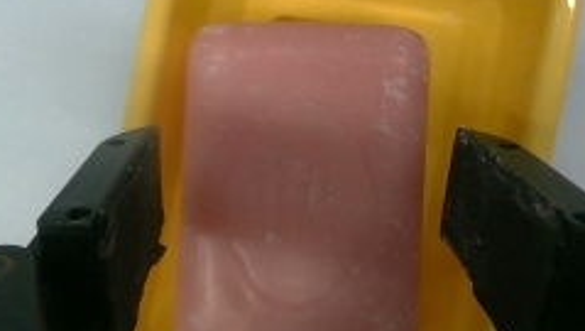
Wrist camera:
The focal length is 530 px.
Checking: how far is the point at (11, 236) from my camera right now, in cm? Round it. 16
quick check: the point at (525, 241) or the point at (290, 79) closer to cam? point at (525, 241)
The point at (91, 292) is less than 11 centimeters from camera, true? yes
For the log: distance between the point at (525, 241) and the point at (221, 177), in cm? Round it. 6
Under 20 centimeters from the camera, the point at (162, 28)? yes
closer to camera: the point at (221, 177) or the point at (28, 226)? point at (221, 177)
